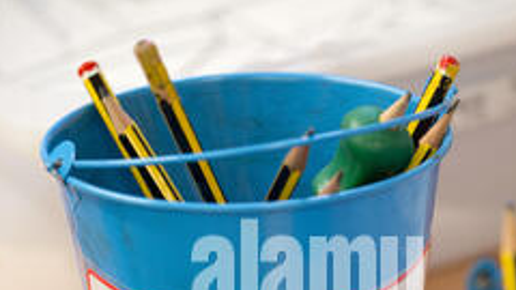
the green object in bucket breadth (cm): 2.4
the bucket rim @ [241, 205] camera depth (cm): 65.2
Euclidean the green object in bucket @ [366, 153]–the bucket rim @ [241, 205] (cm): 4.7
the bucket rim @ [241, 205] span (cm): 13.0
